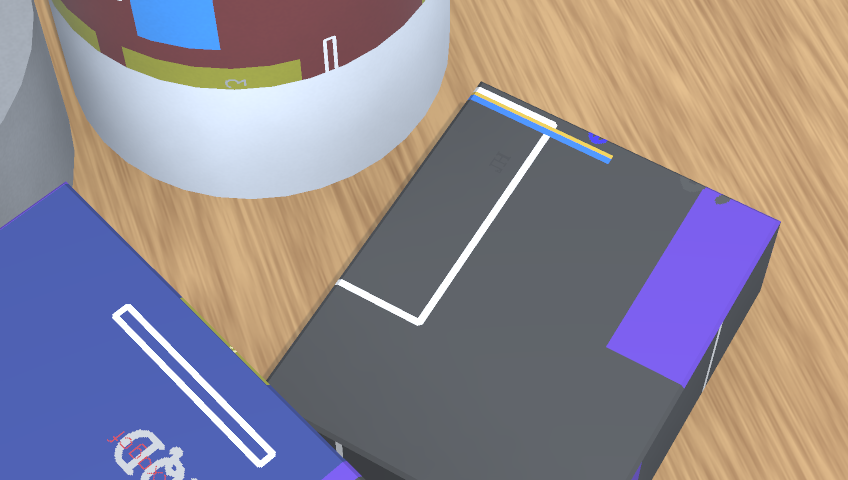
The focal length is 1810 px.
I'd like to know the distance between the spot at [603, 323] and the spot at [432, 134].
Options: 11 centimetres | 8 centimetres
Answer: 8 centimetres
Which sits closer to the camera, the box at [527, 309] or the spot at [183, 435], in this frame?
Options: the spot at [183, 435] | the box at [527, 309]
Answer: the spot at [183, 435]
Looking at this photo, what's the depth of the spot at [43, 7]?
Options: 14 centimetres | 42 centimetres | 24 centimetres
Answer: 42 centimetres
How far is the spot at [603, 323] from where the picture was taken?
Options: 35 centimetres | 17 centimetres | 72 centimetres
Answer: 35 centimetres
